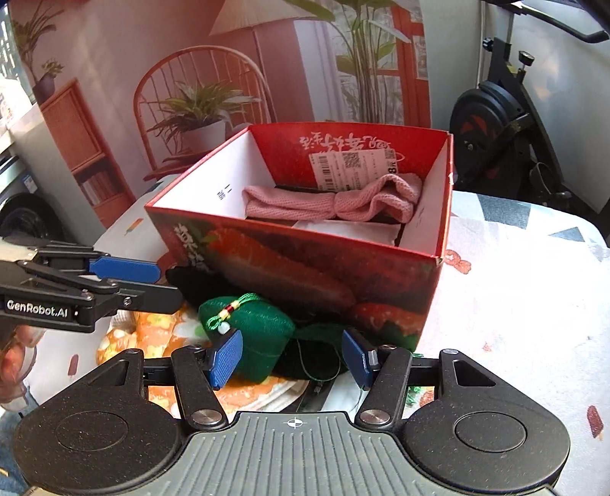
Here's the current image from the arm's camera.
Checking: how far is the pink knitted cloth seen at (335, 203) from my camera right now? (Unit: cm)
37.9 centimeters
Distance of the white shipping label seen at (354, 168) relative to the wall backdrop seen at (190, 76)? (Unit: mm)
601 millimeters
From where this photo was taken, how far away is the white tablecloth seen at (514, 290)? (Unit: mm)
260 millimeters
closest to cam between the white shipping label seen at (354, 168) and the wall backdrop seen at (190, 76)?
the white shipping label
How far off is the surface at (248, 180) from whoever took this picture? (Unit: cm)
43.0 centimeters
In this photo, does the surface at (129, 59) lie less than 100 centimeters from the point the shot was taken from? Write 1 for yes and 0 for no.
1
